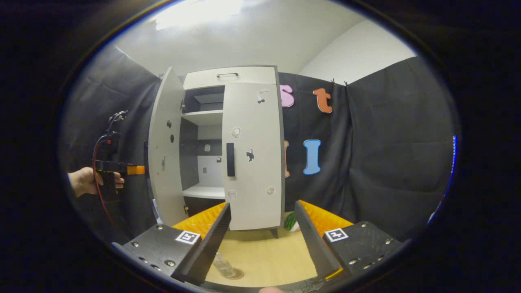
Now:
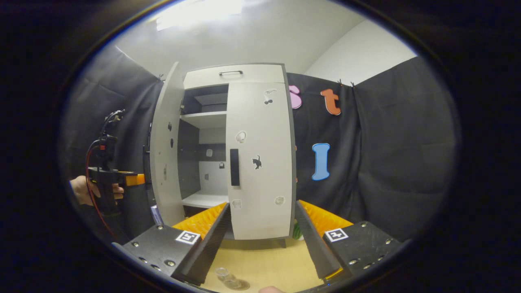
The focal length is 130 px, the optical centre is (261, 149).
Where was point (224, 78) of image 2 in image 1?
[221, 79]
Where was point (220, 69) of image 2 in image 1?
[217, 71]
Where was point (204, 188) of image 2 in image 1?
[202, 181]
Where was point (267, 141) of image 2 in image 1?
[259, 137]
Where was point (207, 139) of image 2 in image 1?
[205, 135]
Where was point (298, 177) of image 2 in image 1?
[290, 171]
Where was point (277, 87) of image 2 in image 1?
[269, 88]
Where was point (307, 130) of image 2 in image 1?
[298, 127]
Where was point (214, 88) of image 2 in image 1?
[212, 89]
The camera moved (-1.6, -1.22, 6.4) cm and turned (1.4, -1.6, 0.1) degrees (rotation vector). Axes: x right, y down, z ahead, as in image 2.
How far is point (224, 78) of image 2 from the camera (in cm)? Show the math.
Same point in image 1: (221, 79)
Lens distortion: too large to triangulate
Estimated depth ≈ 51.3 cm
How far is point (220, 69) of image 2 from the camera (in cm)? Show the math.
Same point in image 1: (217, 71)
Lens distortion: too large to triangulate
Estimated depth ≈ 51.4 cm
